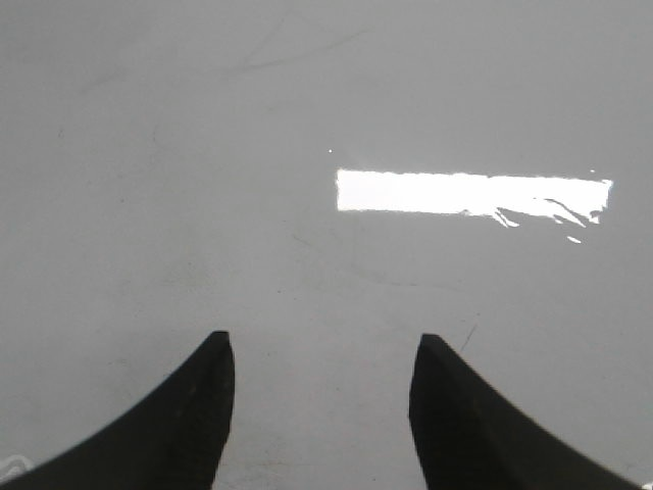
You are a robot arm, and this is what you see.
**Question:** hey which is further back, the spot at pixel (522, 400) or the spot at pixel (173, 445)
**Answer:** the spot at pixel (522, 400)

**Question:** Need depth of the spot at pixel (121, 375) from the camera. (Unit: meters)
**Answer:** approximately 0.217 m

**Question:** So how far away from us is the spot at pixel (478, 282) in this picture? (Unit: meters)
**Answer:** approximately 0.237 m

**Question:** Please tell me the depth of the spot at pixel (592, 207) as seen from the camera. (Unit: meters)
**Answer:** approximately 0.253 m

